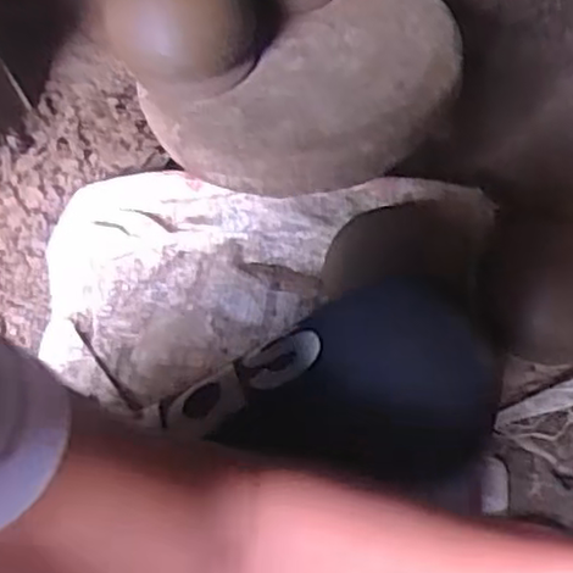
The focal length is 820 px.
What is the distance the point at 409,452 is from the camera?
1.427ft

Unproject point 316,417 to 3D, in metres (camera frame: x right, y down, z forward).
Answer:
(0.016, 0.068, 0.433)

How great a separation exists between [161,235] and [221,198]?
0.270 feet

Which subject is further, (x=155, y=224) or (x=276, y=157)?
(x=155, y=224)

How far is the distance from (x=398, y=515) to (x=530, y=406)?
0.498 m

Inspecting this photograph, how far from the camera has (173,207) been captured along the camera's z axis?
0.946 metres

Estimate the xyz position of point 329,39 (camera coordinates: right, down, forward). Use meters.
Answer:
(0.048, -0.270, 0.899)

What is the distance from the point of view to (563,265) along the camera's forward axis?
0.812 m

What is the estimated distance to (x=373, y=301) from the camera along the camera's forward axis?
450mm

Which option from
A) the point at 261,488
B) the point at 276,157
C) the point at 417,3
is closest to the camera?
the point at 261,488

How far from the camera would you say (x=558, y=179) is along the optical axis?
1000mm

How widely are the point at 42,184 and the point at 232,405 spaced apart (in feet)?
2.214

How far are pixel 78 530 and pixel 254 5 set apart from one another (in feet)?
2.318

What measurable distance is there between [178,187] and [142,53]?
0.519ft

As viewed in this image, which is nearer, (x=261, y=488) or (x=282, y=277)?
(x=261, y=488)

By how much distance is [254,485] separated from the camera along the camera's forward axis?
1.144 ft

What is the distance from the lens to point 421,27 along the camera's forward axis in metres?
0.883

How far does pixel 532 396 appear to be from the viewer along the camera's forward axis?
0.820 meters

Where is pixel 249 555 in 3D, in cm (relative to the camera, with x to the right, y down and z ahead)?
(-1.4, 11.0, 34.3)

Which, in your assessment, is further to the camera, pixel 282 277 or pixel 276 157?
pixel 282 277

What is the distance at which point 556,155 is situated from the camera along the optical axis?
3.331ft

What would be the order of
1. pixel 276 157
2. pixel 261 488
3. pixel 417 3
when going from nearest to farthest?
1. pixel 261 488
2. pixel 276 157
3. pixel 417 3

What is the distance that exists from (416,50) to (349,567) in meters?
0.638
